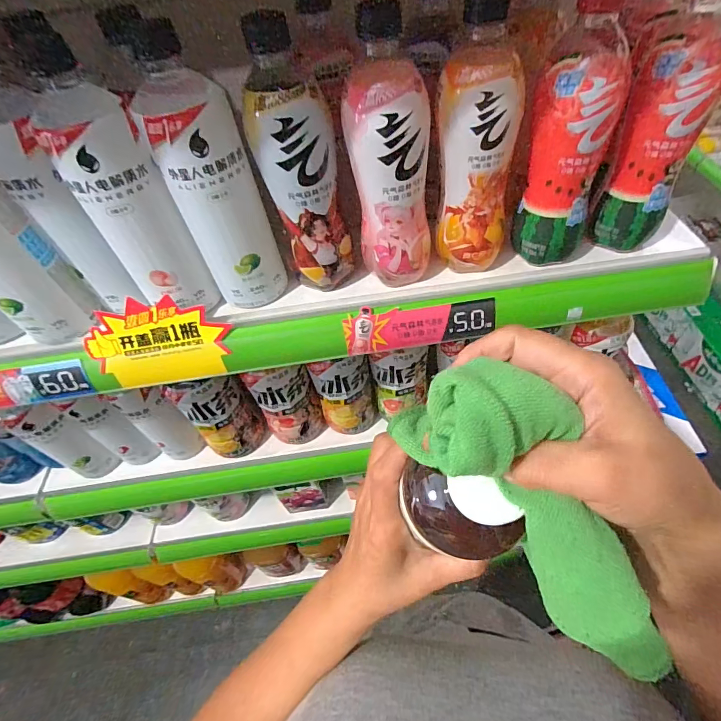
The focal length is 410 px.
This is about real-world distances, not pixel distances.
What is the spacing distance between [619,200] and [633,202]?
0.012m

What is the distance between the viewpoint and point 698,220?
193.8cm

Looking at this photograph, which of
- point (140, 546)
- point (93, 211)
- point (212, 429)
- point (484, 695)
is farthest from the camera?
point (140, 546)

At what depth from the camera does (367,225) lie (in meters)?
0.368

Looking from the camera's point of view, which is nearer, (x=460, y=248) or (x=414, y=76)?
(x=414, y=76)

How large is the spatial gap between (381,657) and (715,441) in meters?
1.858

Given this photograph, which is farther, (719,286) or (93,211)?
(719,286)

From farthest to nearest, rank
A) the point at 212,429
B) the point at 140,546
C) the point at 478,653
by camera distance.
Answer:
the point at 140,546, the point at 212,429, the point at 478,653

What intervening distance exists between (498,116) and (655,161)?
0.503 ft

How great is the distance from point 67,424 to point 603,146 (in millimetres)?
699

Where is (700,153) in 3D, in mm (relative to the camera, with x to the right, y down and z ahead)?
(1534, -929, 1733)

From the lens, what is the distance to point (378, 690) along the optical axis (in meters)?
0.243

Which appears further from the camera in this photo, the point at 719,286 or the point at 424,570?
the point at 719,286

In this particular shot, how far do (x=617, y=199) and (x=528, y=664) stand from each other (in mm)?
391

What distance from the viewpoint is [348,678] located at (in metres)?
0.258

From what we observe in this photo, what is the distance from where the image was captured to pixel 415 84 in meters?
0.292

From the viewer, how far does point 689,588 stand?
0.616ft

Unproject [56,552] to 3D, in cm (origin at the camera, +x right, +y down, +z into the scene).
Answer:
(-75.8, 48.4, 107.0)

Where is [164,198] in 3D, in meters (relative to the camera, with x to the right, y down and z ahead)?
(-0.157, -0.131, 0.346)

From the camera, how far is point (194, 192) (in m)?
0.328

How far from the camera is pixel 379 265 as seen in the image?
1.272ft

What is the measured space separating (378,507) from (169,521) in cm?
89.1

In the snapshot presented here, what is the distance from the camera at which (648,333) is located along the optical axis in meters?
1.822
